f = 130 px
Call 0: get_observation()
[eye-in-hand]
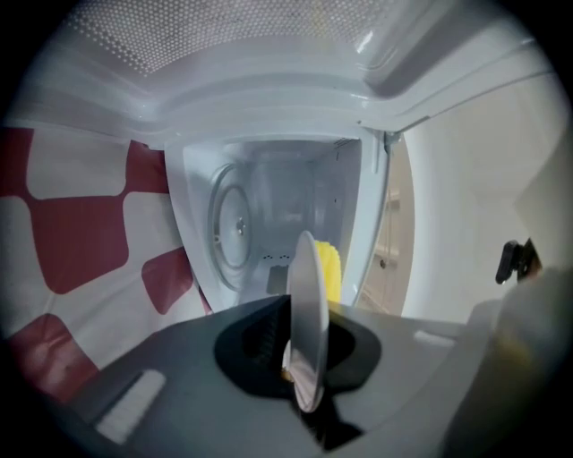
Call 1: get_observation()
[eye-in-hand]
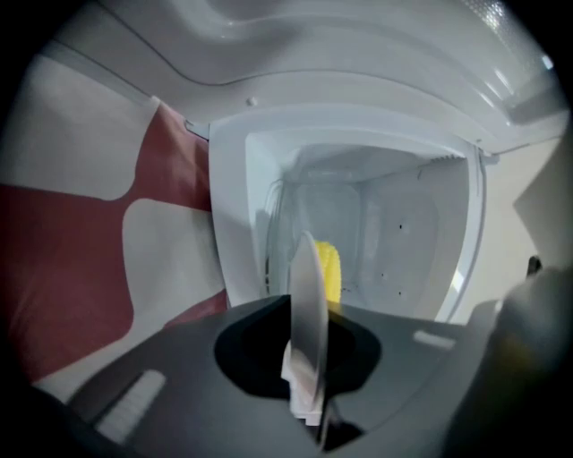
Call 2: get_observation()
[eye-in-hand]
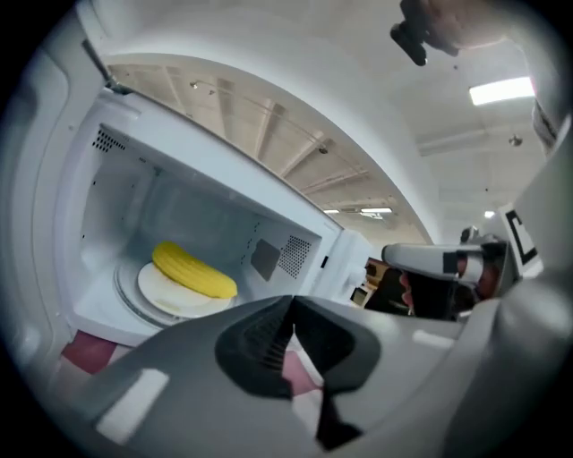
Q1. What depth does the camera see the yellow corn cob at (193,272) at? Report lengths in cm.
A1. Approximately 18.2 centimeters.

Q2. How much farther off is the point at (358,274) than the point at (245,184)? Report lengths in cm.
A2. Estimated 10.9 centimeters.

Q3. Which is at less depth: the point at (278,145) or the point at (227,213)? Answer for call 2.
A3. The point at (227,213) is the nearer one.

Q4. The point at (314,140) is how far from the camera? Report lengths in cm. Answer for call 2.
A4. 294.7 centimeters from the camera.

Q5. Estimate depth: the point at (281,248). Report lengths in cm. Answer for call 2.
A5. I'd estimate 26.7 centimeters.

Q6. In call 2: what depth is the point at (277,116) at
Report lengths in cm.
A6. I'd estimate 265.9 centimeters.

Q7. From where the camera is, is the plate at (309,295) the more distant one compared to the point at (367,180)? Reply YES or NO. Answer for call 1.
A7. NO.

